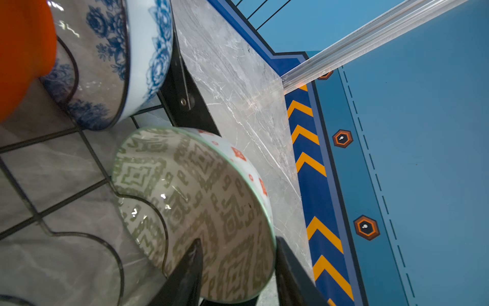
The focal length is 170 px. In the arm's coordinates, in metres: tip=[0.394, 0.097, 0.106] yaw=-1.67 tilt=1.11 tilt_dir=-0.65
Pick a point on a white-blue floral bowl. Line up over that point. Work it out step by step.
White-blue floral bowl: pixel (133, 33)
Where the gripper would land: (236, 246)
Error right in the image: about -0.070 m
Error up in the image: about 0.080 m
Image right, in the arm's axes = (cos(yaw), sin(yaw)) = (cos(-1.67), sin(-1.67)) = (-0.099, -0.995)
Image up, in the arm's axes = (-sin(yaw), cos(yaw)) = (0.995, -0.099)
Move = error right * image right + error up * image up = -0.070 * (-0.099, -0.995) + 0.080 * (0.995, -0.099) = (0.087, 0.062) m
Target = tip + move = (0.394, 0.097) + (0.087, 0.062) = (0.481, 0.159) m
Distance to move = sqrt(0.087^2 + 0.062^2) = 0.107 m
Lined up before the move (within 0.02 m)? 0.107 >= 0.02, so no
